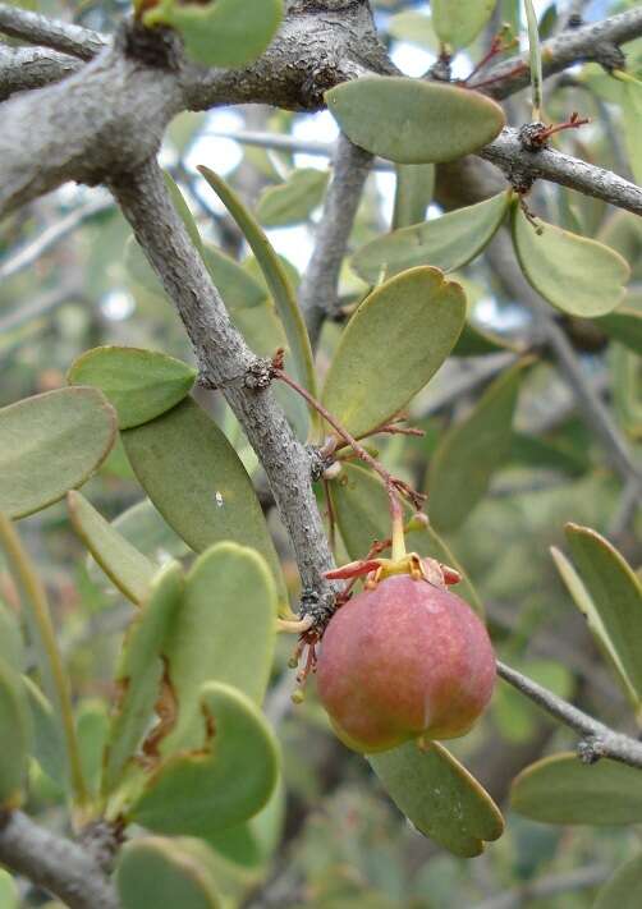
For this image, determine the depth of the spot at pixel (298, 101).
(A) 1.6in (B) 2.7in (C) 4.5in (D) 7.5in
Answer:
(D) 7.5in
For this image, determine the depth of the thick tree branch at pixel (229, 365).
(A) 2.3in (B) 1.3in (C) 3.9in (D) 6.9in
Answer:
(D) 6.9in
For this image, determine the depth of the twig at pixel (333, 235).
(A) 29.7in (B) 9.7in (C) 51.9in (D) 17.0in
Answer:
(B) 9.7in
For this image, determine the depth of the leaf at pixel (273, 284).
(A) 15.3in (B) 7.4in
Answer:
(B) 7.4in
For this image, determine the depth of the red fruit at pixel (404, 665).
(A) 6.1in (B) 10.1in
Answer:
(A) 6.1in
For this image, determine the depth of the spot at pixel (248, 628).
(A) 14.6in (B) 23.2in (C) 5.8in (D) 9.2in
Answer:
(C) 5.8in
